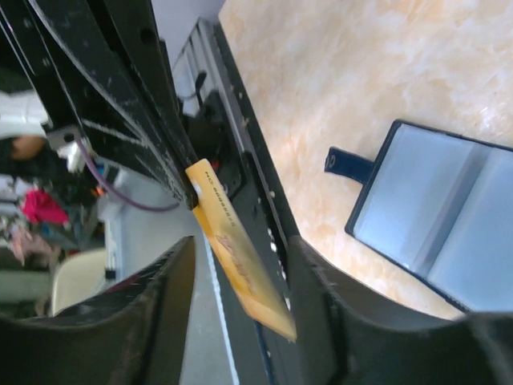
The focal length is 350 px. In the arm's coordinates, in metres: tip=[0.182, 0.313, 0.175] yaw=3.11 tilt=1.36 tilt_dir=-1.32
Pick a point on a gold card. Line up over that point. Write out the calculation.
Gold card: at (264, 304)
Where the gripper would land: (255, 244)
Error right in the image: about -0.003 m
Error up in the image: about -0.024 m
Image right, in the arm's axes = (cos(yaw), sin(yaw)) = (cos(3.11), sin(3.11)) = (-1.000, 0.032)
Image up, in the arm's axes = (-sin(yaw), cos(yaw)) = (-0.032, -1.000)
Move = error right * image right + error up * image up = -0.003 * (-1.000, 0.032) + (-0.024) * (-0.032, -1.000) = (0.004, 0.024) m
New position = tip + move = (0.182, 0.313) + (0.004, 0.024) = (0.186, 0.337) m
Length of the move = sqrt(0.004^2 + 0.024^2) = 0.024 m
Lined up before moving (within 0.02 m)? 0.024 >= 0.02, so no
